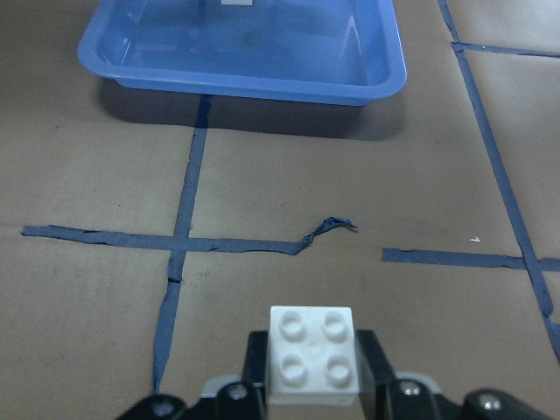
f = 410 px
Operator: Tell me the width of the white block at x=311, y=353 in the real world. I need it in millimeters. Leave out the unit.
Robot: 30
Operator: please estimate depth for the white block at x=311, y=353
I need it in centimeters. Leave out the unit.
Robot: 14.4
